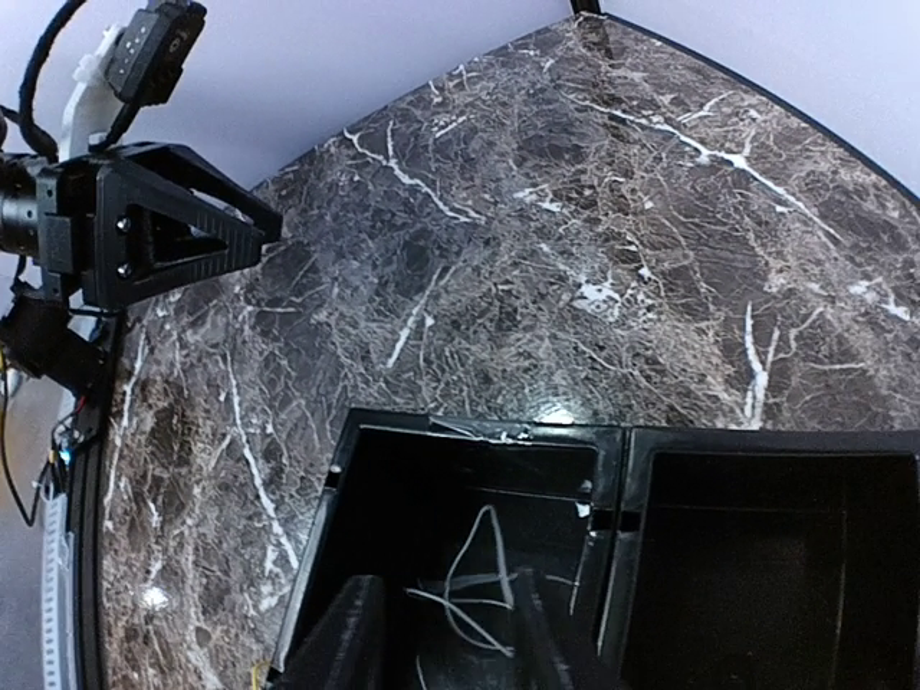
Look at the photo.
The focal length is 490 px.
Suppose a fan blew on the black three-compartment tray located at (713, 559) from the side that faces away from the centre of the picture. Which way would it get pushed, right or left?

left

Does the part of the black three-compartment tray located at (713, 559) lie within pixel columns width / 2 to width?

yes

